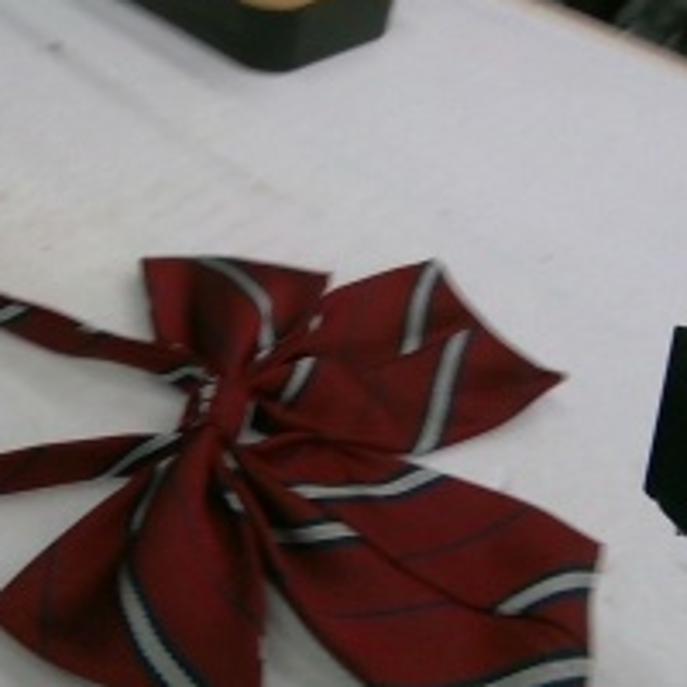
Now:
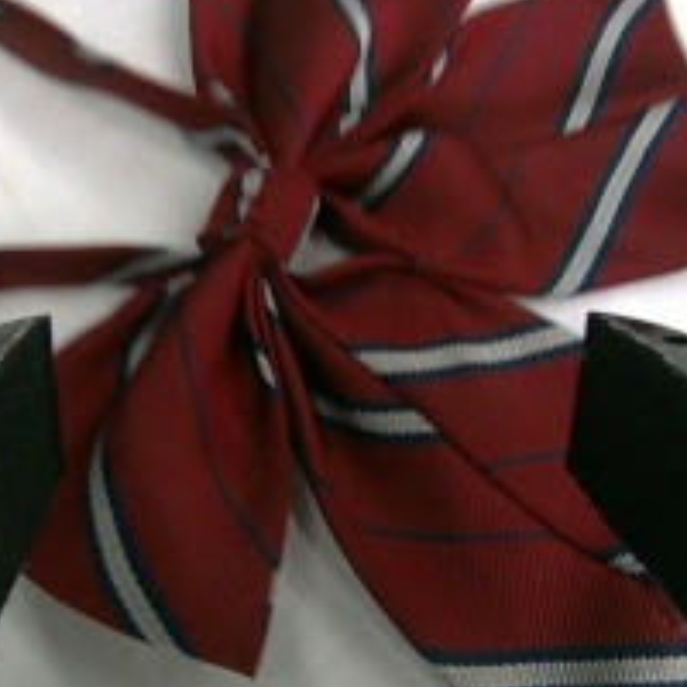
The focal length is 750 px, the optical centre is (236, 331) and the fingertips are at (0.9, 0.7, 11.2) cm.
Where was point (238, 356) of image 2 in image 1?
[212, 500]
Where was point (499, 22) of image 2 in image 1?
[348, 296]
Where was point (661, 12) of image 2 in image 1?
[445, 284]
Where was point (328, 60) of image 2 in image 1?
[244, 322]
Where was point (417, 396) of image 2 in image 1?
[341, 512]
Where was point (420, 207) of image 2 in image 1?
[320, 402]
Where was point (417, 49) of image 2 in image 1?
[298, 314]
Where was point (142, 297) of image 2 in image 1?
[136, 480]
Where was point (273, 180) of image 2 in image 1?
[222, 388]
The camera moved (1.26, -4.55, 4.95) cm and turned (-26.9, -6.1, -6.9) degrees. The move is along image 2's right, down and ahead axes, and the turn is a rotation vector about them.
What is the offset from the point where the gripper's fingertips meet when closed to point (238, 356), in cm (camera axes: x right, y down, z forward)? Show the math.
In image 1: (212, 500)
Lens distortion: small
Without the rotation = (212, 500) rotated by (26.9, 6.1, 6.9) degrees = (295, 143)
Shift in y = 143 - 356 = -213 px
Pixels from centre = 143 - 331 = -188 px
Depth = (focal length · move down - pixels from centre · move ahead) / shift = (750 · (-4.55) - (-188) · 4.95) / (-213) = (-3412.5 - (-930.6)) / (-213) = -2481.9 / (-213) = 11.7 cm
Right of the camera = (x - centre x) · depth / focal length = (238 - 236) · 11.7 / 750 = 0.0 cm
Down from the camera = (y - centre y) · depth / focal length = (356 - 331) · 11.7 / 750 = 0.4 cm
From the fingertips = (right, down, depth) - fingertips = (0.0, 0.4, 11.7) - (0.9, 0.7, 11.2) = (-0.9, -0.3, 0.5) cm
Between the fingers? yes
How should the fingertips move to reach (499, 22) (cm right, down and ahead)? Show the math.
In image 1: (348, 296)
Lens distortion: small
Without the rotation = (348, 296) rotated by (26.9, 6.1, 6.9) degrees = (483, -77)
Shift in y = -77 - 22 = -99 px
Pixels from centre = -77 - 331 = -408 px
Depth = (focal length · move down - pixels from centre · move ahead) / shift = (750 · (-4.55) - (-408) · 4.95) / (-99) = (-3412.5 - (-2019.6)) / (-99) = -1392.9 / (-99) = 14.1 cm
Right of the camera = (x - centre x) · depth / focal length = (499 - 236) · 14.1 / 750 = 4.9 cm
Down from the camera = (y - centre y) · depth / focal length = (22 - 331) · 14.1 / 750 = -5.8 cm
From the fingertips = (right, down, depth) - fingertips = (4.9, -5.8, 14.1) - (0.9, 0.7, 11.2) = (4.0, -6.5, 2.9) cm
Between the fingers? no
